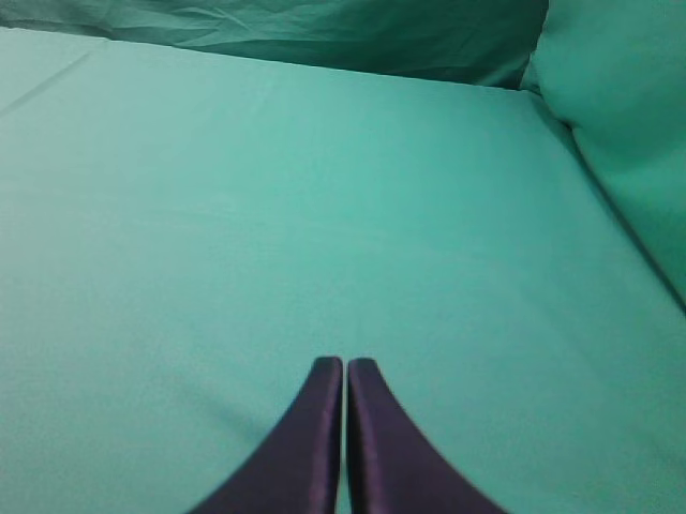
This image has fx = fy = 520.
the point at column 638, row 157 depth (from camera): 16.6 in
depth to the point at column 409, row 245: 15.4 in
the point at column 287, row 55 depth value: 27.6 in
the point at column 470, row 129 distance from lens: 22.0 in
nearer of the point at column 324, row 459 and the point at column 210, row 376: The point at column 324, row 459
